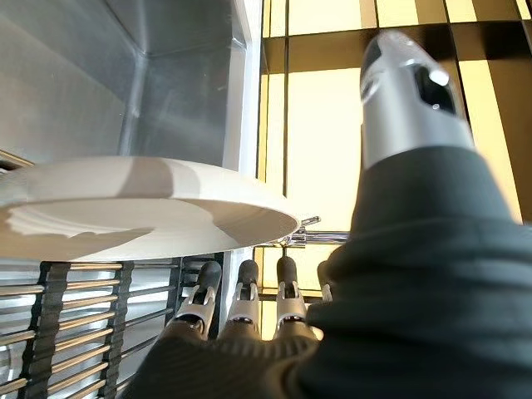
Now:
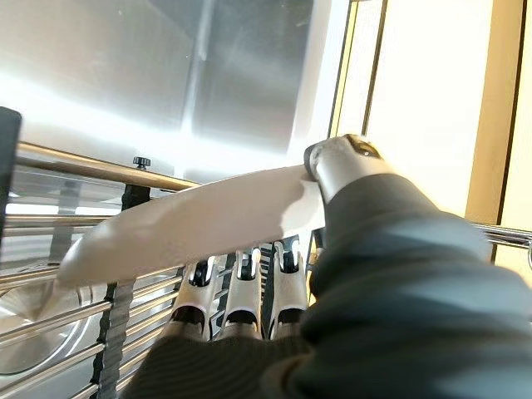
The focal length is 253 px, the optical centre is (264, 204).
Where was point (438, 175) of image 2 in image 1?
[349, 203]
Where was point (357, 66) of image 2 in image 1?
[274, 123]
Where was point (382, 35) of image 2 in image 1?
[290, 100]
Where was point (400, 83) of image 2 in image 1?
[308, 134]
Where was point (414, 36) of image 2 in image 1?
[313, 100]
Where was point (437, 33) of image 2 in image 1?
[329, 98]
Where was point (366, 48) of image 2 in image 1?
[279, 109]
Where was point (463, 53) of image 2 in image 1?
[349, 111]
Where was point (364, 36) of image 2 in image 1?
[276, 100]
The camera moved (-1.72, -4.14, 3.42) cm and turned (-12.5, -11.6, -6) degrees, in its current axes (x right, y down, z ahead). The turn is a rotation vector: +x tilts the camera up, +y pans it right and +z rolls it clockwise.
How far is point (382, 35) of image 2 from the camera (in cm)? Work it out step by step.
Match in image 1: (290, 100)
Lens distortion: small
Corrected for the turn = (290, 100) rotated by (12.5, 11.6, 6) degrees = (367, 27)
Disparity in x = 367 − 382 = -15 px
Pixels from centre = 367 − 264 = 103 px
Depth = (focal length × move right − pixels from centre × move ahead) ÷ disparity = (253 × (-1.72) − 103 × 3.42) ÷ (-15) = (-435.16 − 352.26) ÷ (-15) = -787.42 ÷ (-15) = 52.5 cm
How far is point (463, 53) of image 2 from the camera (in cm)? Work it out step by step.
Match in image 1: (349, 111)
Lens distortion: small
Corrected for the turn = (349, 111) rotated by (12.5, 11.6, 6) degrees = (441, 42)
Disparity in x = 441 − 463 = -22 px
Pixels from centre = 441 − 264 = 177 px
Depth = (focal length × move right − pixels from centre × move ahead) ÷ disparity = (253 × (-1.72) − 177 × 3.42) ÷ (-22) = (-435.16 − 605.34) ÷ (-22) = -1040.5 ÷ (-22) = 47.3 cm
